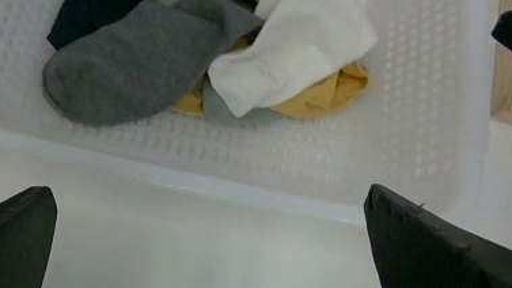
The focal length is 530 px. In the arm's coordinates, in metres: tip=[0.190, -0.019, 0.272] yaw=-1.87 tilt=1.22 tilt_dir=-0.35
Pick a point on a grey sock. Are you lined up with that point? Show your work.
Grey sock: pixel (129, 69)
Going straight down, the gripper lands at: (157, 274)
Error right in the image ~ -0.028 m
Error up in the image ~ 0.155 m
Image right, in the arm's axes = (cos(yaw), sin(yaw)) = (cos(-1.87), sin(-1.87)) = (-0.295, -0.956)
Image up, in the arm's axes = (-sin(yaw), cos(yaw)) = (0.956, -0.295)
Move = error right * image right + error up * image up = -0.028 * (-0.295, -0.956) + 0.155 * (0.956, -0.295) = (0.156, -0.019) m
Goal = tip + move = (0.190, -0.019) + (0.156, -0.019) = (0.346, -0.038) m
Length of the move = sqrt(0.156**2 + (-0.019)**2) = 0.157 m
Lined up (within 0.02 m)? 0.157 >= 0.02, so no
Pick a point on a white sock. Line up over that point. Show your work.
White sock: pixel (317, 31)
Going straight down, the gripper lands at: (157, 274)
Error right in the image ~ 0.110 m
Error up in the image ~ 0.171 m
Image right, in the arm's axes = (cos(yaw), sin(yaw)) = (cos(-1.87), sin(-1.87)) = (-0.295, -0.956)
Image up, in the arm's axes = (-sin(yaw), cos(yaw)) = (0.956, -0.295)
Move = error right * image right + error up * image up = 0.110 * (-0.295, -0.956) + 0.171 * (0.956, -0.295) = (0.131, -0.156) m
Goal = tip + move = (0.190, -0.019) + (0.131, -0.156) = (0.321, -0.175) m
Length of the move = sqrt(0.131**2 + (-0.156)**2) = 0.204 m
Lined up to begin with (within 0.02 m)? 0.204 >= 0.02, so no
